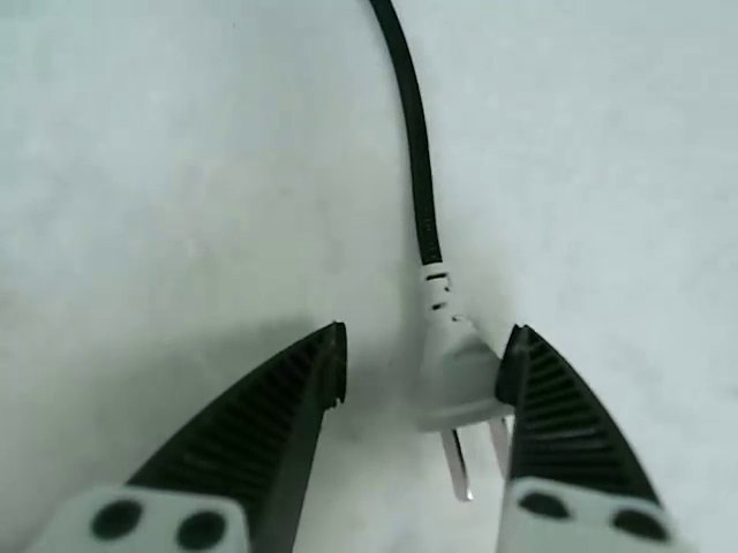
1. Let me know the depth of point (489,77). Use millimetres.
Somewhere near 151 millimetres.
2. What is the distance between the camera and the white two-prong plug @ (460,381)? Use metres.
Close to 0.127 metres.
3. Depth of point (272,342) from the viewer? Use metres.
0.133 metres or so.
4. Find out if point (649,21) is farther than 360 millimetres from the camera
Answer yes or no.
no
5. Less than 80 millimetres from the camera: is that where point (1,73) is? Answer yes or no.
no
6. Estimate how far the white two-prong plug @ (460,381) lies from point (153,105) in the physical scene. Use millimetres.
Looks like 109 millimetres.
